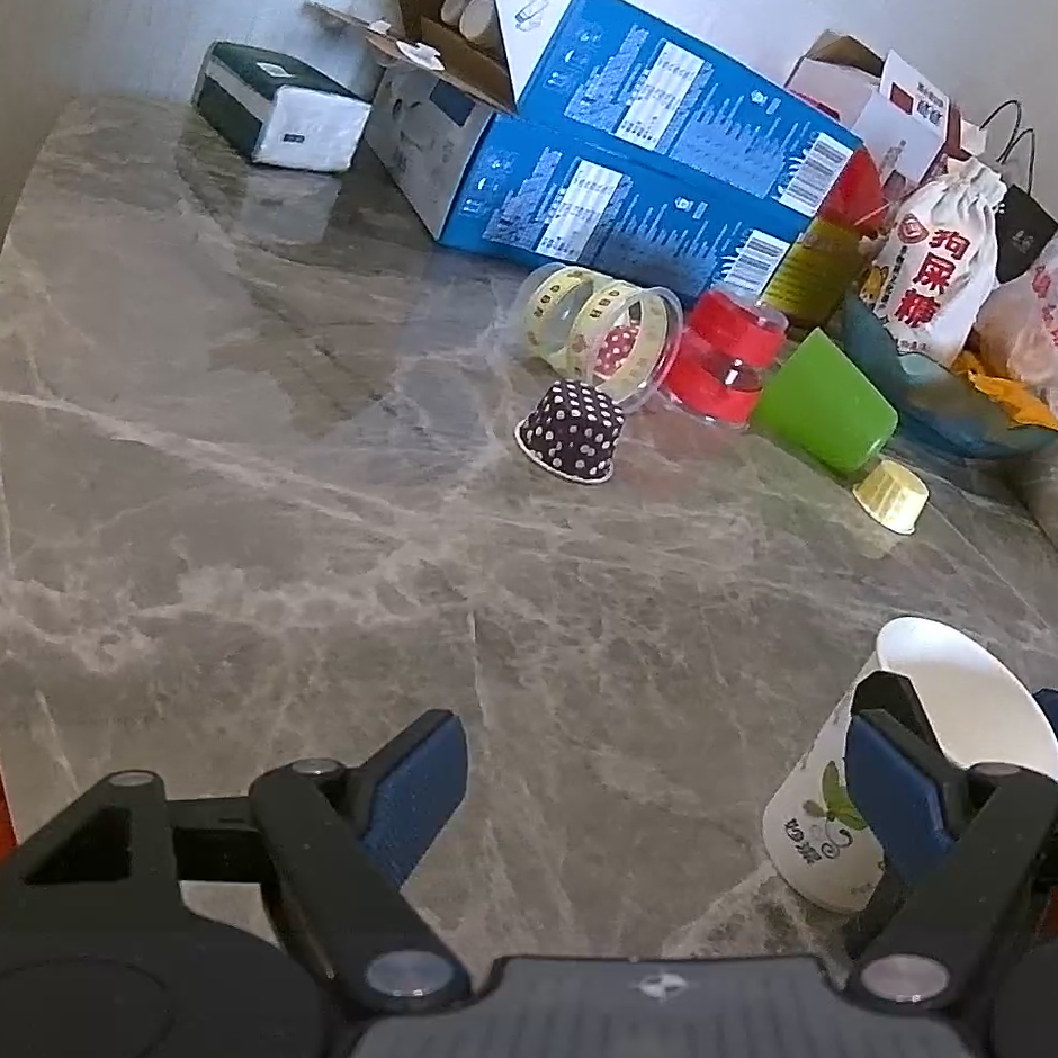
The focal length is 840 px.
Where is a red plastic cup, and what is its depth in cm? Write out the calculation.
Pixel: (724, 356)
Edges: (701, 416), (747, 301)
Span in the image = sqrt((747 - 701)^2 + (416 - 301)^2) = 124 px
Actual span: about 7.6 cm
Distance = focal length * actual span / span in the image = 840 * 7.6 / 124 = 51.5 cm
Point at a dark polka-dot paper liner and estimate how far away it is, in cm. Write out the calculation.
Pixel: (572, 435)
Edges: (552, 475), (595, 388)
Span in the image = sqrt((595 - 552)^2 + (475 - 388)^2) = 97 px
Actual span: about 4.6 cm
Distance = focal length * actual span / span in the image = 840 * 4.6 / 97 = 39.8 cm
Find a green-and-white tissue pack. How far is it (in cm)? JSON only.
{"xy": [285, 108], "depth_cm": 49.6}
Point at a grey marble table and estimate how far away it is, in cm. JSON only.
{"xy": [229, 525], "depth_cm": 25.3}
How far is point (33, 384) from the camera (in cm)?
24.8
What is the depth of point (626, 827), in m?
0.239
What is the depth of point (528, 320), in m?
0.441
